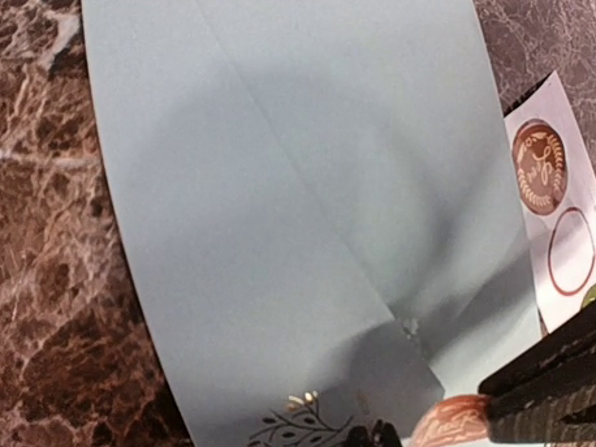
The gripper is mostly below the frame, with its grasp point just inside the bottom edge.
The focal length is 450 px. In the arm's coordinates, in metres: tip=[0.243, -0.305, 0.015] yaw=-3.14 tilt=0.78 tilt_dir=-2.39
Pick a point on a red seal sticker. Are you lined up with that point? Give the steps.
Red seal sticker: pixel (445, 422)
Spot straight below the gripper: (359, 435)
Error right in the image ≈ 0.005 m
Error up in the image ≈ 0.009 m
Image right, in the arm's axes = (cos(yaw), sin(yaw)) = (cos(-3.14), sin(-3.14)) = (-1.000, -0.002)
Image up, in the arm's axes = (-sin(yaw), cos(yaw)) = (0.002, -1.000)
Move = error right × image right + error up × image up = 0.005 × (-1.000, -0.002) + 0.009 × (0.002, -1.000) = (-0.005, -0.009) m
Goal = tip + move = (0.243, -0.305) + (-0.005, -0.009) = (0.238, -0.314) m
Length of the move = √((-0.005)² + (-0.009)²) = 0.010 m
Lined up (within 0.02 m)? 0.010 < 0.02, so yes
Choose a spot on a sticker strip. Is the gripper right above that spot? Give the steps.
Sticker strip: pixel (561, 206)
Spot straight below the gripper: (359, 435)
Error right in the image ≈ 0.090 m
Error up in the image ≈ 0.057 m
Image right, in the arm's axes = (cos(yaw), sin(yaw)) = (cos(-3.14), sin(-3.14)) = (-1.000, -0.002)
Image up, in the arm's axes = (-sin(yaw), cos(yaw)) = (0.002, -1.000)
Move = error right × image right + error up × image up = 0.090 × (-1.000, -0.002) + 0.057 × (0.002, -1.000) = (-0.090, -0.057) m
Goal = tip + move = (0.243, -0.305) + (-0.090, -0.057) = (0.153, -0.362) m
Length of the move = √((-0.090)² + (-0.057)²) = 0.107 m
Lined up (within 0.02 m)? 0.107 ≥ 0.02, so no
